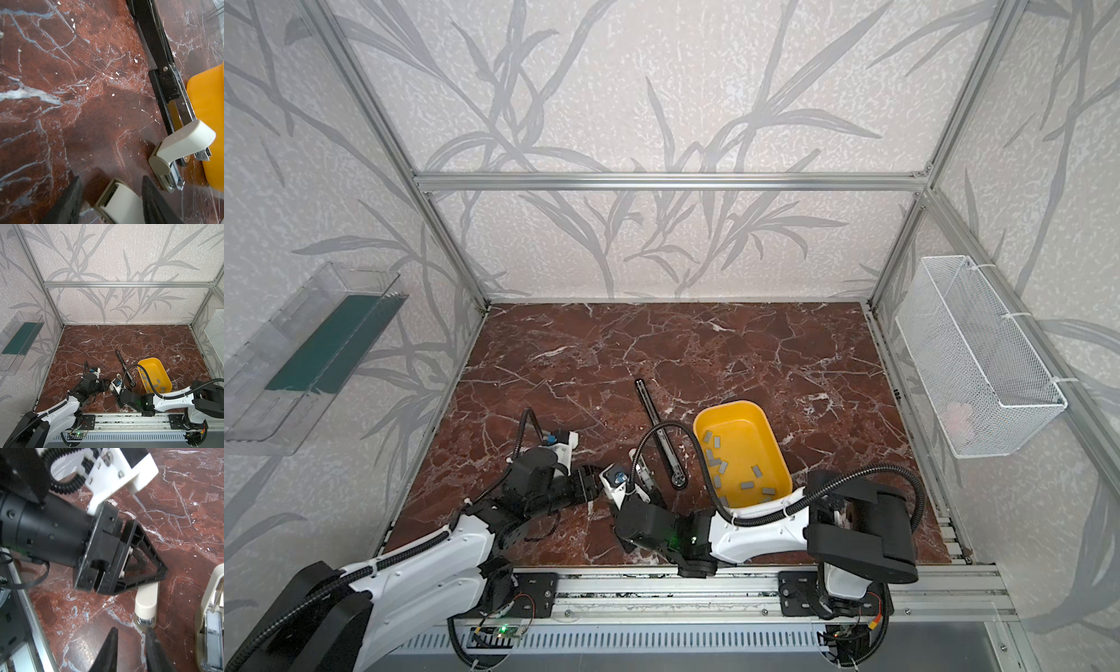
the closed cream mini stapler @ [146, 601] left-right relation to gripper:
right
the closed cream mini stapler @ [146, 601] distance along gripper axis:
0.03 meters
